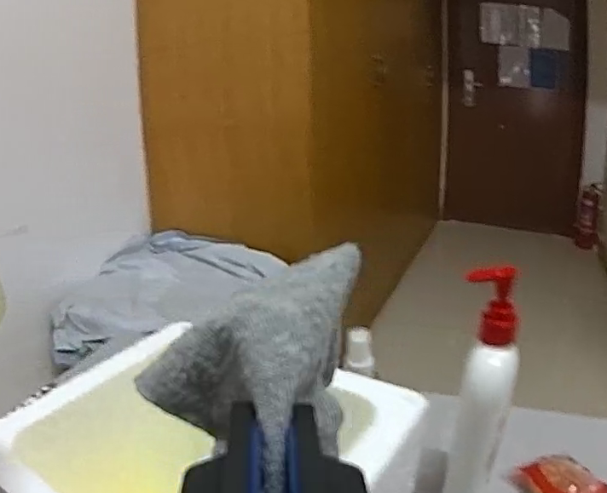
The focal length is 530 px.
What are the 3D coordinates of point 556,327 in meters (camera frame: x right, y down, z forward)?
(1.199, 0.362, 2.243)

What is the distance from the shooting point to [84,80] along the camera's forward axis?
1.353m

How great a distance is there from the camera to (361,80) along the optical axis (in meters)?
1.790

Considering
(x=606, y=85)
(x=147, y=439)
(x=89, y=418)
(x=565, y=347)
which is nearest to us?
(x=89, y=418)

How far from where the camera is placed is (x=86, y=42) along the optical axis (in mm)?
1333

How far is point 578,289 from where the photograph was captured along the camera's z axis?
104.16 inches

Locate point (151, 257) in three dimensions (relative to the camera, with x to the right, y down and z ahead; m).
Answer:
(-0.475, 0.032, 1.588)

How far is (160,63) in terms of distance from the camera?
152.6cm

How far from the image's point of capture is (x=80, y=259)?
56.35 inches

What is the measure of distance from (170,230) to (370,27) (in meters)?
1.043

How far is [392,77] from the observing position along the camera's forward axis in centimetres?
218.0

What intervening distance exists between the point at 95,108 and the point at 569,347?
207.0cm

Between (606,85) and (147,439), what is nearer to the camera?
(147,439)

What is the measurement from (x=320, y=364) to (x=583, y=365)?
7.149 ft

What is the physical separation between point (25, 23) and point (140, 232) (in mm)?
794

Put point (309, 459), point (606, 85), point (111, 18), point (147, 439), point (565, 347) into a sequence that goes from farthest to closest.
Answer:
point (606, 85), point (565, 347), point (111, 18), point (147, 439), point (309, 459)

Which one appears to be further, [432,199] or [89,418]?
[432,199]

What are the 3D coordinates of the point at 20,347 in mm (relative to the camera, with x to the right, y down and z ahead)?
(-760, 265, 1242)

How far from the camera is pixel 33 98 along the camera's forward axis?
1.196 m

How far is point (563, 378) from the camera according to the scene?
183.5cm

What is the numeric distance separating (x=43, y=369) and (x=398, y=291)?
1811 mm

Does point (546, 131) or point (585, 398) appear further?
point (546, 131)

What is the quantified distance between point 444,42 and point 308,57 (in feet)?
8.434
